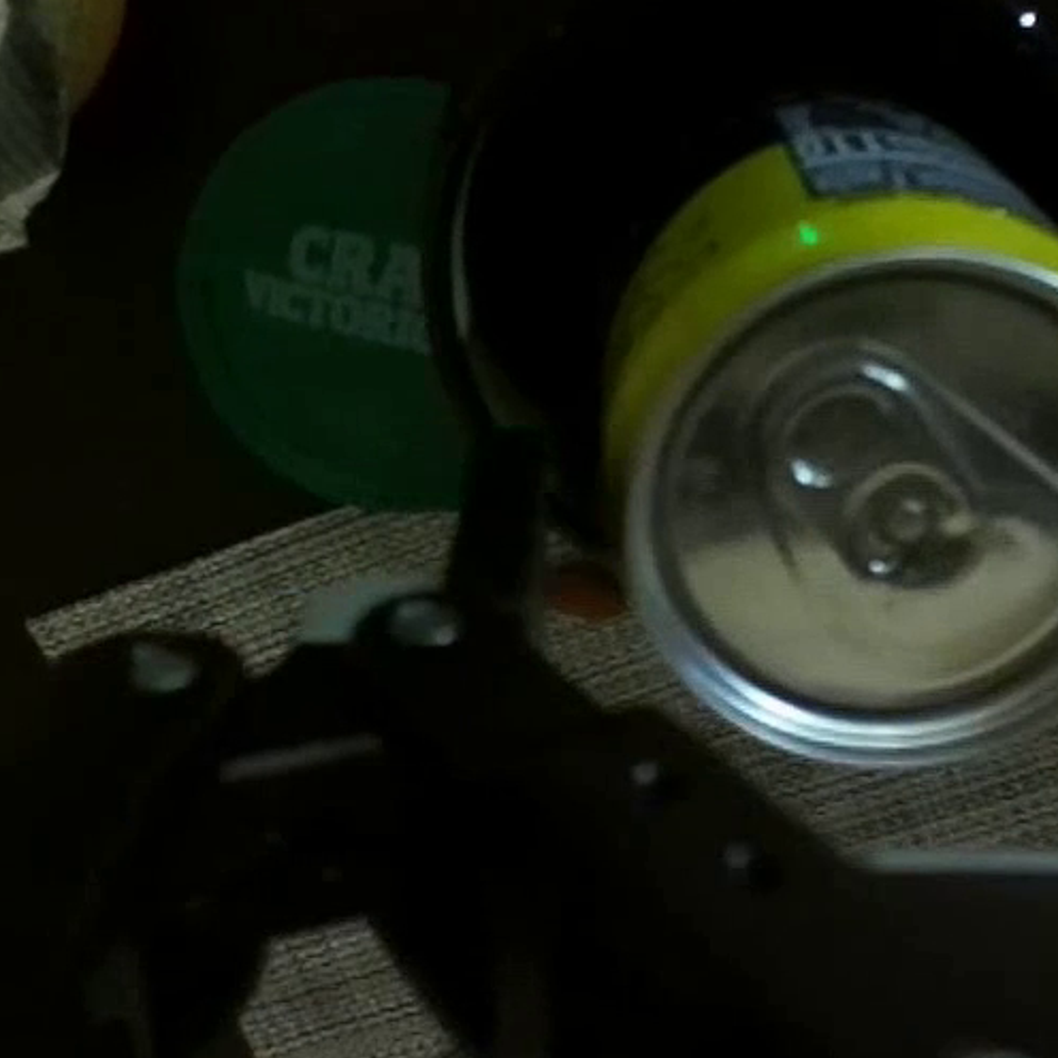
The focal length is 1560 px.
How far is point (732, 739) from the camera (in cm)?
33.1
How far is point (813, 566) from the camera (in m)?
0.154
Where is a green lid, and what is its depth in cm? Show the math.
Position in the image: (306, 225)
Edge pixels: (308, 95), (328, 497)
Apparent size = sqrt((328 - 308)^2 + (497 - 95)^2) = 402 px
Actual size ≈ 8.2 cm
Distance from the camera = focal length * actual size / apparent size = 1560 * 8.2 / 402 = 31.8 cm
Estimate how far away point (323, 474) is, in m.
0.320
